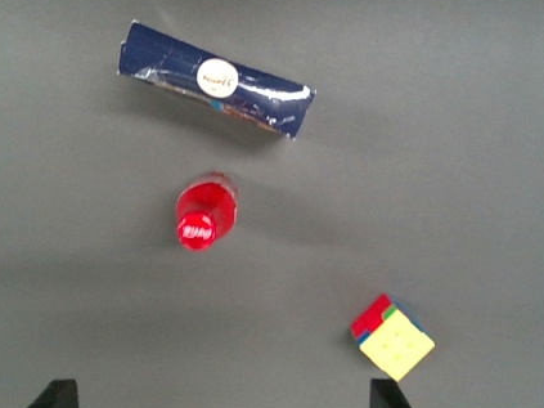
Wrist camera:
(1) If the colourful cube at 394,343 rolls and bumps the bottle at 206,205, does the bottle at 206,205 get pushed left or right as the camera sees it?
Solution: Left
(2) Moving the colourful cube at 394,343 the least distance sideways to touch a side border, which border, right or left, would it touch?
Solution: Right
